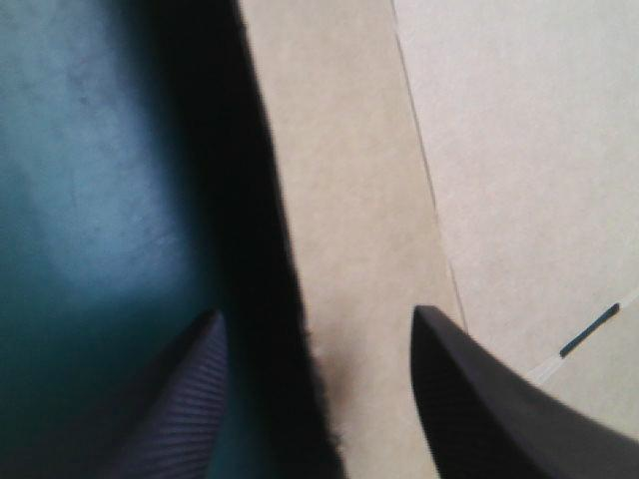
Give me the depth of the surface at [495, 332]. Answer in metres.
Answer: 0.223
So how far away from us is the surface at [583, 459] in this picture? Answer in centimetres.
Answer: 6.1
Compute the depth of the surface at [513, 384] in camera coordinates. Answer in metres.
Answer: 0.083
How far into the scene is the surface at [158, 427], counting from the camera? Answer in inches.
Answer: 2.9
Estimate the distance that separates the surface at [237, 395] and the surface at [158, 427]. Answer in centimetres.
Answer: 8.4
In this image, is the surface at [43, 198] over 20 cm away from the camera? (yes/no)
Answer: no
